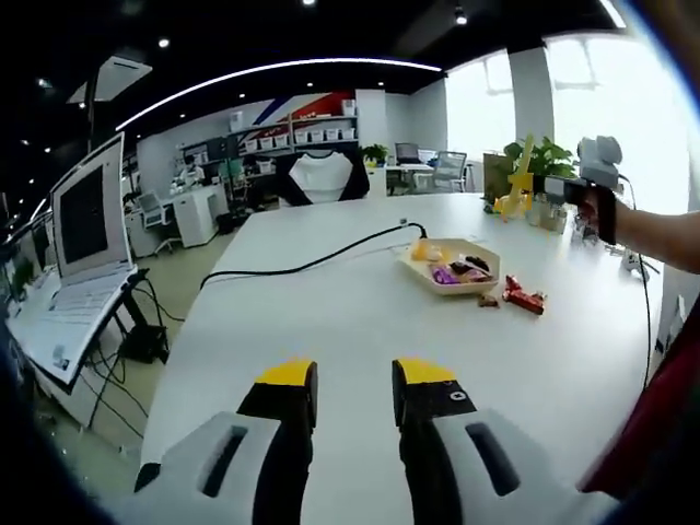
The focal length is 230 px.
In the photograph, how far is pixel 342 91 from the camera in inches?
161.91

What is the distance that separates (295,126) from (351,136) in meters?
1.222

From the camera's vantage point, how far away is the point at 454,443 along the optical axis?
45 millimetres

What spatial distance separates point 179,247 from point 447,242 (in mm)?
3720

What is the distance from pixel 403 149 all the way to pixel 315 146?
7.144 ft

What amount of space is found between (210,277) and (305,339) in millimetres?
318

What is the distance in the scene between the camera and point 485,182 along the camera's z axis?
1.008m

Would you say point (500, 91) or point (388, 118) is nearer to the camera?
point (500, 91)

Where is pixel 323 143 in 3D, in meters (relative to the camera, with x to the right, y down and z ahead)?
(-0.708, -2.430, 4.362)

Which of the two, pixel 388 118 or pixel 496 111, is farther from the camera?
pixel 388 118

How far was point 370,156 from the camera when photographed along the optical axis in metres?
3.039

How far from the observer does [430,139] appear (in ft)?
13.542

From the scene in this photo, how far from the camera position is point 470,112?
280.3cm

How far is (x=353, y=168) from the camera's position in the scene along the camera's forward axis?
43.92 inches

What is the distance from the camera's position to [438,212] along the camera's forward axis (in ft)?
2.727

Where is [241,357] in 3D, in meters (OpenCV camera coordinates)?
(-0.160, 0.134, 0.268)

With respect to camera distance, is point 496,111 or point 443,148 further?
point 443,148
